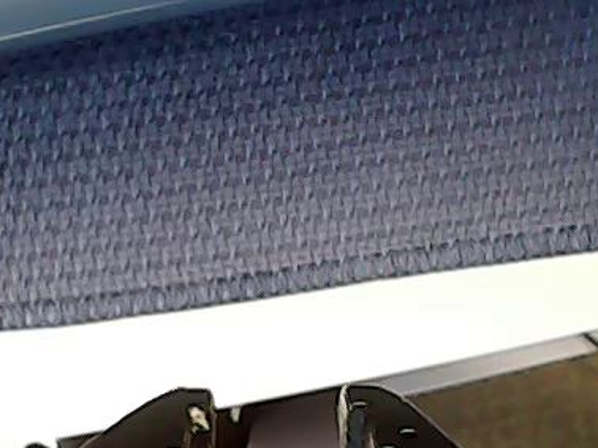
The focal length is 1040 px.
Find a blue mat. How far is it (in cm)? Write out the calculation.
Location: (217, 148)
Edges: (181, 18), (219, 301)
Size in pixels = sqrt((219 - 181)^2 + (301 - 18)^2) = 286 px
True size: about 8.3 cm
Distance from the camera = focal length * true size / size in pixels = 1040 * 8.3 / 286 = 30.2 cm
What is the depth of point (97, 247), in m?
0.31
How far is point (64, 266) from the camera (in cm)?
30.7
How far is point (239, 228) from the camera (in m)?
0.30
